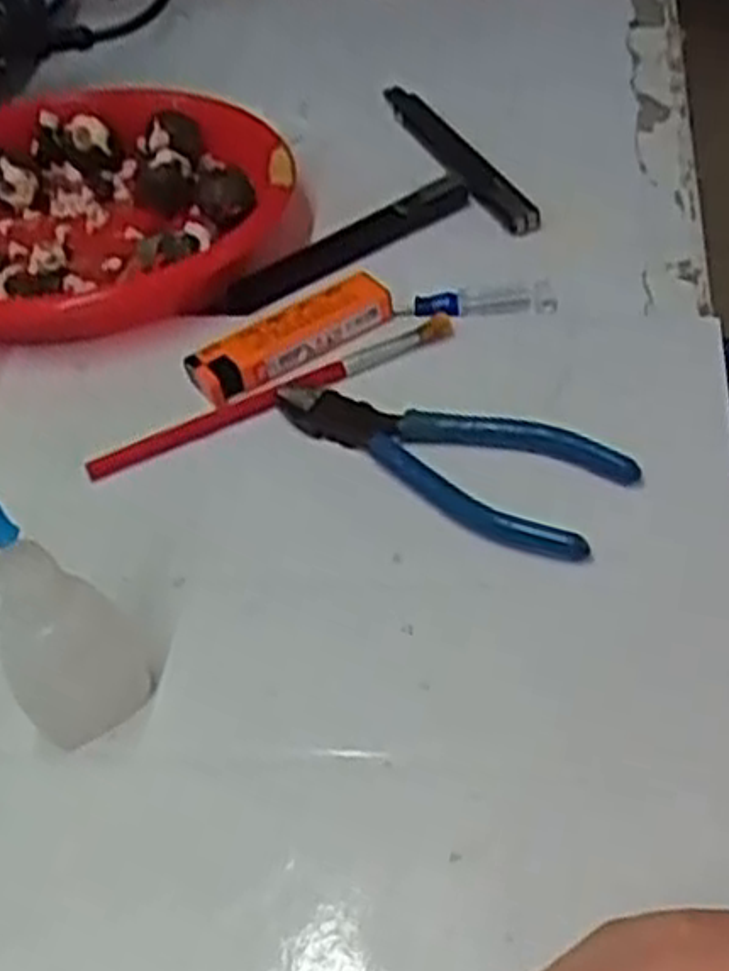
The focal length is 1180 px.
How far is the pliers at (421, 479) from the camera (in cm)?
39.2
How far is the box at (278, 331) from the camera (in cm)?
43.9
